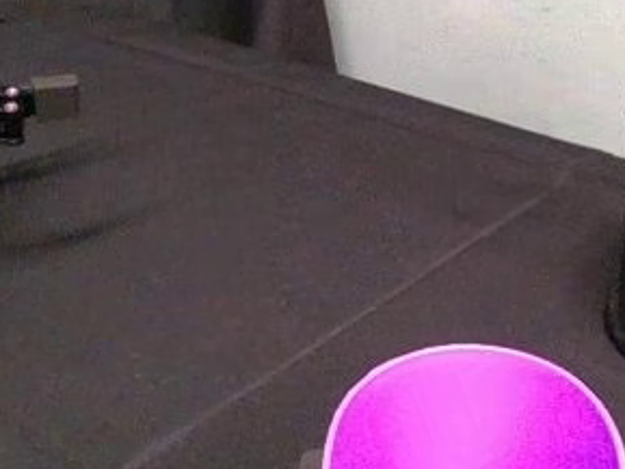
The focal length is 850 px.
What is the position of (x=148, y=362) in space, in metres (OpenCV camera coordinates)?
(-0.065, 0.051, 0.356)

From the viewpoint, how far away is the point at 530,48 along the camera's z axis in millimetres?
841

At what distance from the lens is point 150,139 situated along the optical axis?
1.850ft

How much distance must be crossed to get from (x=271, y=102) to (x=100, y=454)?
34.4 centimetres

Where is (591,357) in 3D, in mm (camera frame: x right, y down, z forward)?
(112, 49, 333)

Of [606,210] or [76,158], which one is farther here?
[76,158]

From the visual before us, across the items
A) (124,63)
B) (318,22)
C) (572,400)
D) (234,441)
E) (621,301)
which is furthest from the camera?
(318,22)

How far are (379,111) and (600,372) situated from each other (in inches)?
11.73

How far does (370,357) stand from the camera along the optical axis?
346 millimetres

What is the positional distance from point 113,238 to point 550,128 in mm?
551

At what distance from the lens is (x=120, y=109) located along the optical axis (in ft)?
2.02

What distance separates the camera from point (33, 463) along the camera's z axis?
310 millimetres

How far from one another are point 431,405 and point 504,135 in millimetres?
385

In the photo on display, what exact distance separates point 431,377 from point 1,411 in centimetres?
22.4

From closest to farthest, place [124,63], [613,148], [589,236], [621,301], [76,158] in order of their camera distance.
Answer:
[621,301] < [589,236] < [76,158] < [124,63] < [613,148]

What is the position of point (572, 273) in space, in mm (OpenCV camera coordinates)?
(120, 18, 385)

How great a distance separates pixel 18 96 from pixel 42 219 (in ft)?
0.40

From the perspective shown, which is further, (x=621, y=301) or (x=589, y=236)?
(x=589, y=236)

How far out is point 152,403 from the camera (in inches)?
13.09

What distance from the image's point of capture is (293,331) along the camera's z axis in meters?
0.36

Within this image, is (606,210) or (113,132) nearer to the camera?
(606,210)

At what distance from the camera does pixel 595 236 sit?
1.350ft

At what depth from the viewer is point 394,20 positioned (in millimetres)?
979
